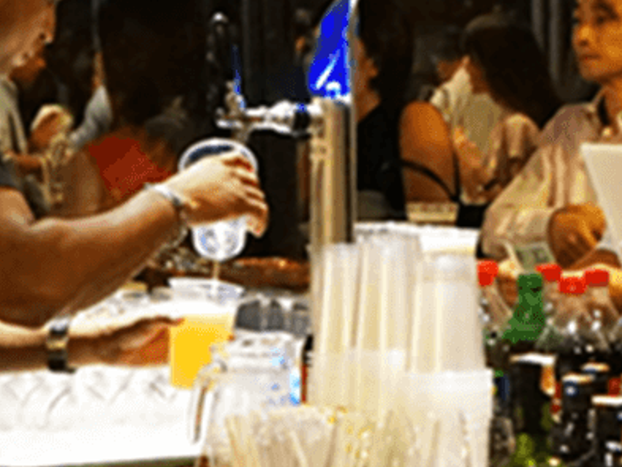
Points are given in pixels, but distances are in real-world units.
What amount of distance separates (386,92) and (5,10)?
2.50 metres

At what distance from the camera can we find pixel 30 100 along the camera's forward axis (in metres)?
6.20

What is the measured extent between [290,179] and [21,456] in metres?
2.24

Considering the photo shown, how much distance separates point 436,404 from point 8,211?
0.86m

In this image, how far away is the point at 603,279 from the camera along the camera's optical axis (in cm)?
243

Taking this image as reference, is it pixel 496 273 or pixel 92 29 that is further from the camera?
pixel 92 29

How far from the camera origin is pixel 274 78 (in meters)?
5.29

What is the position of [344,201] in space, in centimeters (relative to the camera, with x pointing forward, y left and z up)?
(270, -5, 4)

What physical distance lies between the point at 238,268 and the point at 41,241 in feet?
4.20

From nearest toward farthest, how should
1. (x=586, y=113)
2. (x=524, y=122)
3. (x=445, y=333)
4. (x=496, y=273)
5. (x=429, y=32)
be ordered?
(x=445, y=333), (x=496, y=273), (x=586, y=113), (x=524, y=122), (x=429, y=32)

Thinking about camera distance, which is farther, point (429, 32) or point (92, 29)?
point (429, 32)

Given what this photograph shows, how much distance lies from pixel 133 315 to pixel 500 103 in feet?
10.7

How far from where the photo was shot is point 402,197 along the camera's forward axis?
522 centimetres

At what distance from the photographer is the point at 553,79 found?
657cm

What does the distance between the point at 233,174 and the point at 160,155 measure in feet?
6.75

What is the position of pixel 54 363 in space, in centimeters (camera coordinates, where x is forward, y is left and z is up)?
(312, 40, -20)

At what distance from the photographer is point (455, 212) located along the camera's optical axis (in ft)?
17.0

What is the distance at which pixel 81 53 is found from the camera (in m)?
6.08

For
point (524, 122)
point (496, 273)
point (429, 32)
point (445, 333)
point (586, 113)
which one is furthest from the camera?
point (429, 32)

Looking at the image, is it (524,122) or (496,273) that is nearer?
(496,273)

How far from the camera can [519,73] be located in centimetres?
604

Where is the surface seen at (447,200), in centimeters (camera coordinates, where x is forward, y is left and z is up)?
(533, -37, 9)

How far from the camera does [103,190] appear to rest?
15.9ft
